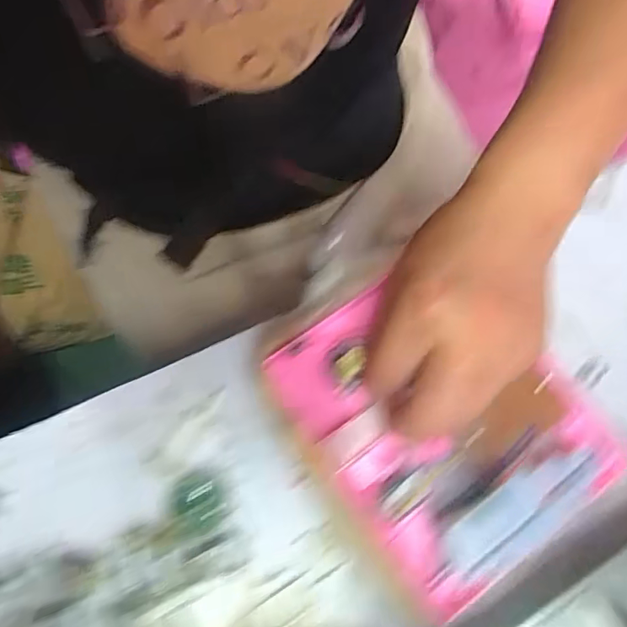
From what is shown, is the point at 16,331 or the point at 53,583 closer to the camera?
the point at 53,583

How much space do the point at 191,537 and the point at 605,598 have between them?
23.6 centimetres

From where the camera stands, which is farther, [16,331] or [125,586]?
[16,331]

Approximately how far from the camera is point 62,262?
939 mm

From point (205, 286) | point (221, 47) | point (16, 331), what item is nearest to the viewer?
point (221, 47)

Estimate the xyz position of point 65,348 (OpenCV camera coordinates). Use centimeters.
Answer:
(-49.1, 7.1, 102.4)

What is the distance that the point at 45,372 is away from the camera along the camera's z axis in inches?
38.95

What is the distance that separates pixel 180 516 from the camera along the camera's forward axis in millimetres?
284

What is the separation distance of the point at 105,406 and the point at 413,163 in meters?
0.306

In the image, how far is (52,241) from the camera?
0.922 metres

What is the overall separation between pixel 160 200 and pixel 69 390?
0.777 meters

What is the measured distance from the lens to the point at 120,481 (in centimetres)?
29.2

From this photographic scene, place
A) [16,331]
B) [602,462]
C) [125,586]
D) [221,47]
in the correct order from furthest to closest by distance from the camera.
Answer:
[16,331] → [125,586] → [602,462] → [221,47]

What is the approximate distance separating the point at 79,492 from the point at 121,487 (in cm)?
2.3

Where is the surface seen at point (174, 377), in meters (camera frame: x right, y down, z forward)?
(-0.084, 0.040, 0.307)

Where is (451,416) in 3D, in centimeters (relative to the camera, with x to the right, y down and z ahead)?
(6.1, 4.6, 21.1)

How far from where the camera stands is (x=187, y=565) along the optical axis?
27.4cm

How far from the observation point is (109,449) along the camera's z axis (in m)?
0.296

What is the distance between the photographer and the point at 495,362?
20.2 centimetres

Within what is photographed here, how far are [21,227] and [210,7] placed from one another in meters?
0.810

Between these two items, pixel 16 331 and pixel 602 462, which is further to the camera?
pixel 16 331

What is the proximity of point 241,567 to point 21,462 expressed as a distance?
141 mm

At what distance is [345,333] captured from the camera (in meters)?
0.279
